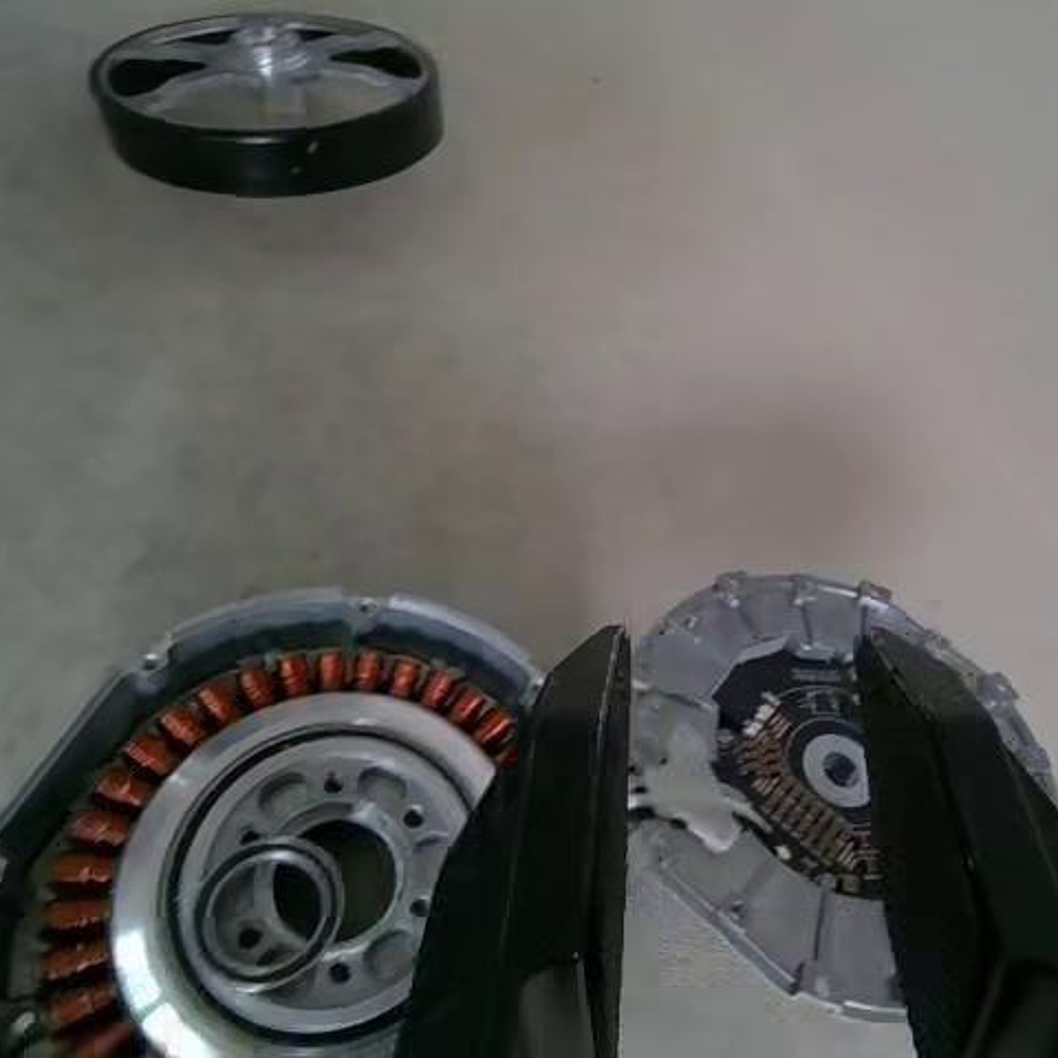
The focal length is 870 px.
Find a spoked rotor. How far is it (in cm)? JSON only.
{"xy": [263, 102], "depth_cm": 22.6}
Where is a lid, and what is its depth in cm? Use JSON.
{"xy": [838, 838], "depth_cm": 14.7}
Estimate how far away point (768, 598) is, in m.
0.18
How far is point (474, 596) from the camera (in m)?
0.18
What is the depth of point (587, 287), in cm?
25.3
